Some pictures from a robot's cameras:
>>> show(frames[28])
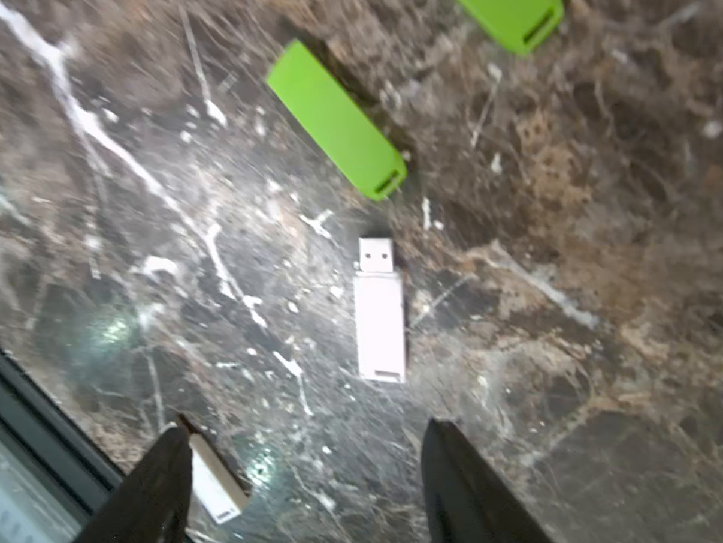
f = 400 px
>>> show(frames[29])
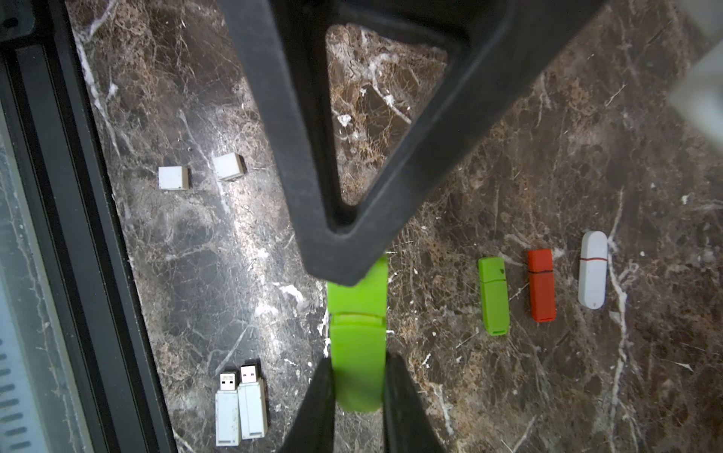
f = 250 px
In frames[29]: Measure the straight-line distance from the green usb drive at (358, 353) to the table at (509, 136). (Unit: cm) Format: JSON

{"result_cm": 20.7}

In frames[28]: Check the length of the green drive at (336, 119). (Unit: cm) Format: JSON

{"result_cm": 5.9}

